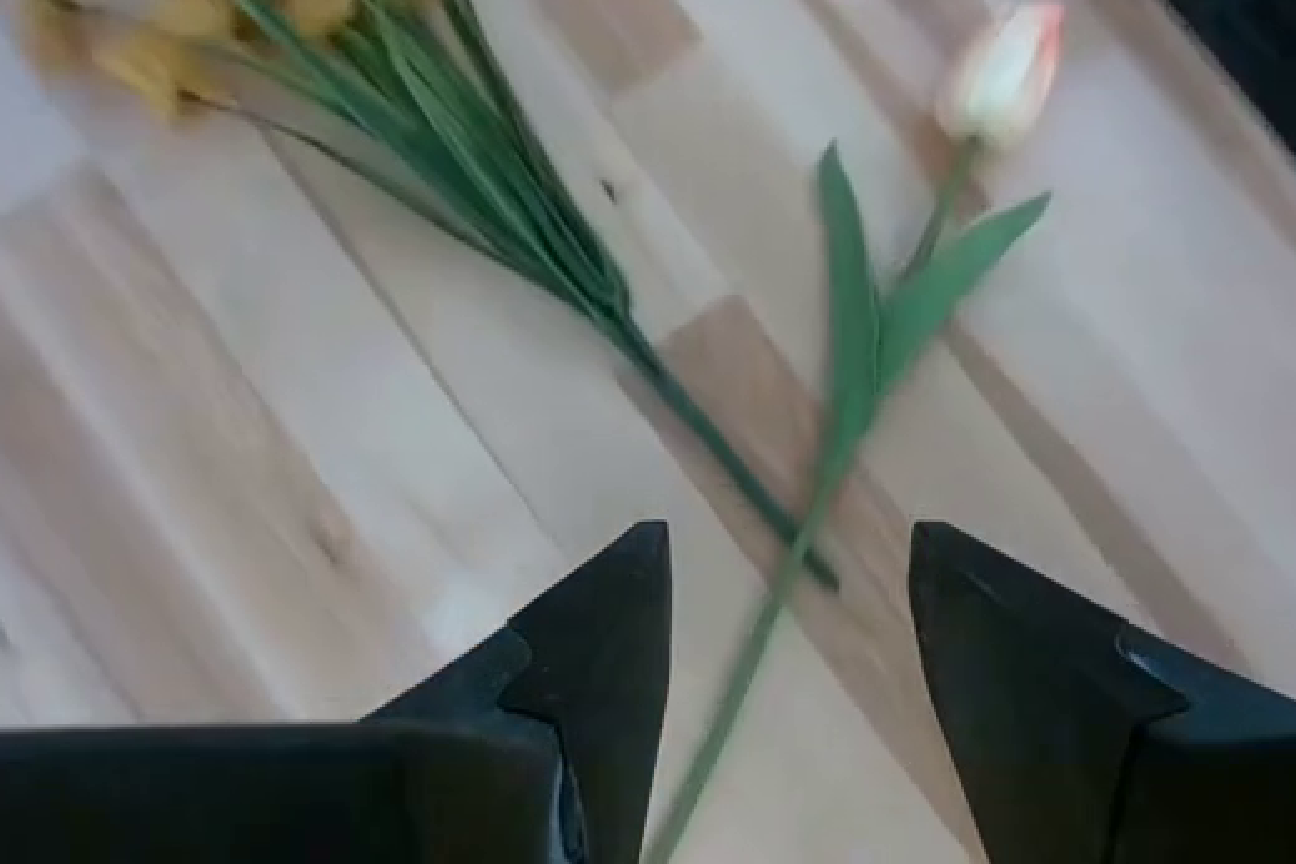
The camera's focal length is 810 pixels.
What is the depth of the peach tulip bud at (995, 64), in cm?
24.7
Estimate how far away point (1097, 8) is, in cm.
27.4
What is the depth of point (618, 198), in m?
0.25
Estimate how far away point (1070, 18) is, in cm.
27.3
